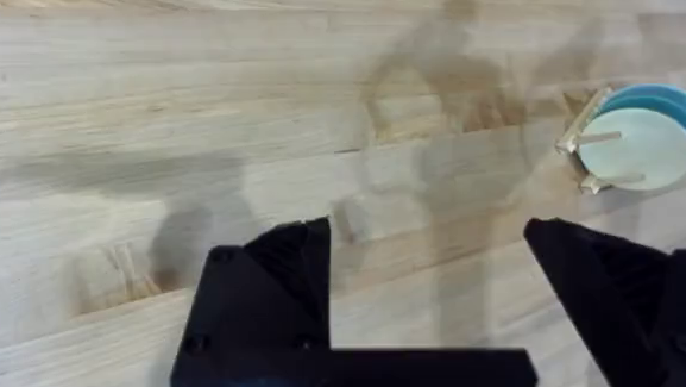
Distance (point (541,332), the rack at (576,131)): 25.7 centimetres
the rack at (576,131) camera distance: 56.4 centimetres
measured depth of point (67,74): 32.1 centimetres
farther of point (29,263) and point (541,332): Point (541,332)
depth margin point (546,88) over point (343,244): 14.5 centimetres
